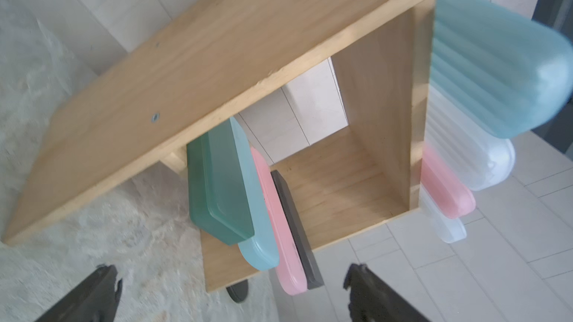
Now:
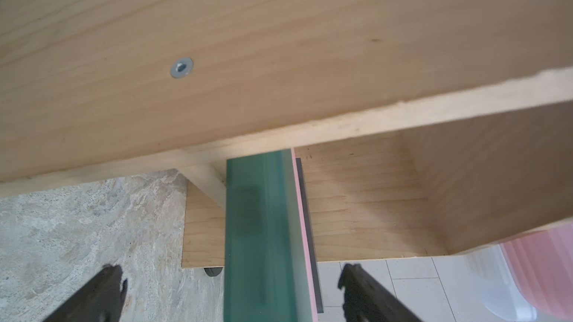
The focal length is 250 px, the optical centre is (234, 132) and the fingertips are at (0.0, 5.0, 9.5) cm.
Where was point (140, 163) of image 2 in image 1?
[142, 160]
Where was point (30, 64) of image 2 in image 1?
[82, 141]
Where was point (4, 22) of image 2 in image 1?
[59, 126]
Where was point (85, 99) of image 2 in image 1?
[114, 145]
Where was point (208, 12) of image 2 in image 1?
[163, 91]
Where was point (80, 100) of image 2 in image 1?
[112, 146]
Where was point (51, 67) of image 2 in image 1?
[94, 138]
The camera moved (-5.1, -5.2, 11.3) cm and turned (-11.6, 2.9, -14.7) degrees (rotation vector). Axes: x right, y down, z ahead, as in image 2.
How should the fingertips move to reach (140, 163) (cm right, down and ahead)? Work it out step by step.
Match in image 1: (142, 160)
Lens distortion: small
With the camera's turn undone = (142, 160) rotated by (11.6, -2.9, 14.7) degrees = (129, 83)
Disparity in y = 83 - 163 = -80 px
Pixels from centre = 83 - 132 = -49 px
Depth = (focal length · move down - pixels from centre · move ahead) / disparity = (250 · (-5.2) - (-49) · 11.3) / (-80) = (-1300 - (-553.7)) / (-80) = -746.3 / (-80) = 9.3 cm
Right of the camera = (x - centre x) · depth / focal length = (140 - 234) · 9.3 / 250 = -3.5 cm
Down from the camera = (y - centre y) · depth / focal length = (163 - 132) · 9.3 / 250 = 1.2 cm
From the fingertips = (right, down, depth) - fingertips = (-3.5, 1.2, 9.3) - (0.0, 5.0, 9.5) = (-3.5, -3.8, -0.2) cm
Between the fingers? no
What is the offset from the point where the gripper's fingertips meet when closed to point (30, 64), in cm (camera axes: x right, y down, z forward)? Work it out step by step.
Match in image 1: (82, 141)
Lens distortion: small
With the camera's turn undone = (82, 141) rotated by (11.6, -2.9, 14.7) degrees = (69, 47)
Disparity in x = 69 - 30 = 39 px
Pixels from centre = 69 - 234 = -165 px
Depth = (focal length · move right - pixels from centre · move ahead) / disparity = (250 · (-5.1) - (-165) · 11.3) / 39 = (-1275 - (-1864.5)) / 39 = 589.5 / 39 = 15.1 cm
Right of the camera ≈ -12.3 cm
Down from the camera ≈ -3.9 cm
From the fingertips = (right, down, depth) - fingertips = (-12.3, -3.9, 15.1) - (0.0, 5.0, 9.5) = (-12.3, -8.9, 5.6) cm
Between the fingers? no
